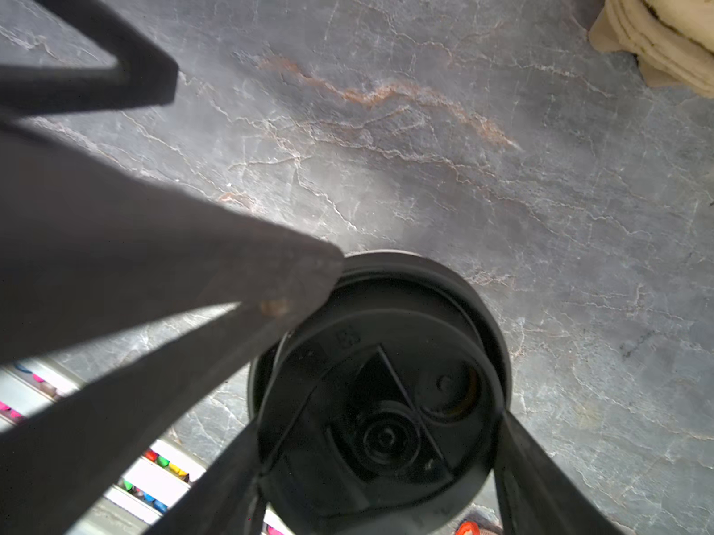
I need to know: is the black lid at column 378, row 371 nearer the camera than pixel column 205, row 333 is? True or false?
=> false
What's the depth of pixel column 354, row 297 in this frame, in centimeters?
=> about 8.6 centimeters
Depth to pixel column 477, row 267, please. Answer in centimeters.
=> about 20.3 centimeters
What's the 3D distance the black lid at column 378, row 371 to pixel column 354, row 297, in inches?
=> about 0.8 inches
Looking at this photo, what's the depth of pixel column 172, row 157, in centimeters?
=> about 20.5 centimeters
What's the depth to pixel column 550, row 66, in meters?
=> about 0.183 meters
